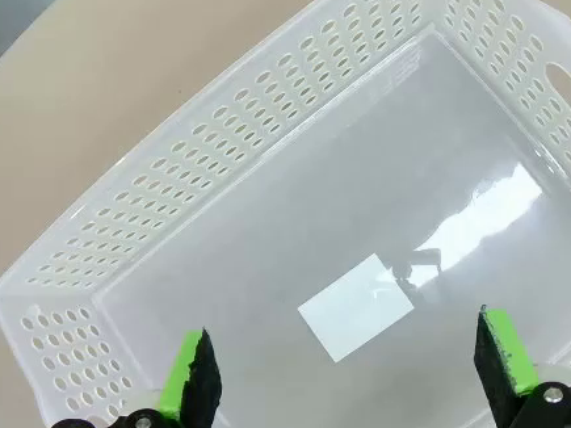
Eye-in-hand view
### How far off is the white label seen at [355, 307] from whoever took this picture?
24.6 cm

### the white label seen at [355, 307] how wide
3.7 cm

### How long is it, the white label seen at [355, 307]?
5.2 cm

